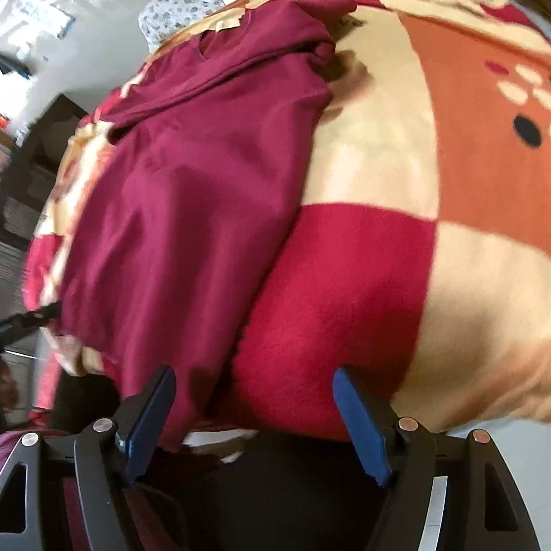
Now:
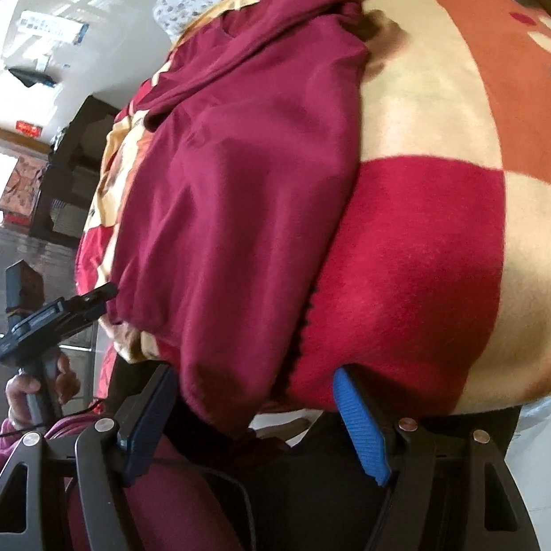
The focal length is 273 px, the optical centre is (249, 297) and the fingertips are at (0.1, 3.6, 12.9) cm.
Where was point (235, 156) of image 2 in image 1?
[187, 185]
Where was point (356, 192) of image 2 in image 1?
[293, 233]
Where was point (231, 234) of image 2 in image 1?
[175, 262]
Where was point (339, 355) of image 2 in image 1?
[265, 383]
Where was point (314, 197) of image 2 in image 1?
[255, 235]
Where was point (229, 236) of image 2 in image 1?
[173, 264]
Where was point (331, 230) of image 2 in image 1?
[267, 268]
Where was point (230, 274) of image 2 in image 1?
[170, 302]
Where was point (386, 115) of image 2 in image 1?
[333, 161]
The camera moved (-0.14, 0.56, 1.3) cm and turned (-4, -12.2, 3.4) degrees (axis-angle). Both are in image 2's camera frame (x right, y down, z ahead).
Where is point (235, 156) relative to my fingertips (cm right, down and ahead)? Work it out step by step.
Same point in image 1: (187, 185)
Lens distortion: too large to triangulate
Estimated depth ≈ 18.1 cm
Right of the camera ≈ -1.1 cm
Down from the camera ≈ -10.3 cm
From the fingertips = (right, down, depth) − fingertips = (-1.1, -10.3, 18.1) − (0.1, 3.6, 12.9) = (-1.2, -13.9, 5.2) cm
Between the fingers? no
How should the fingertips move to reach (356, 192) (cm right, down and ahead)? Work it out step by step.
Same point in image 1: (293, 233)
Lens distortion: too large to triangulate
Estimated depth ≈ 12.3 cm
Right of the camera ≈ 5.4 cm
Down from the camera ≈ -5.3 cm
From the fingertips = (right, down, depth) − fingertips = (5.4, -5.3, 12.3) − (0.1, 3.6, 12.9) = (5.3, -8.9, -0.6) cm
Between the fingers? no
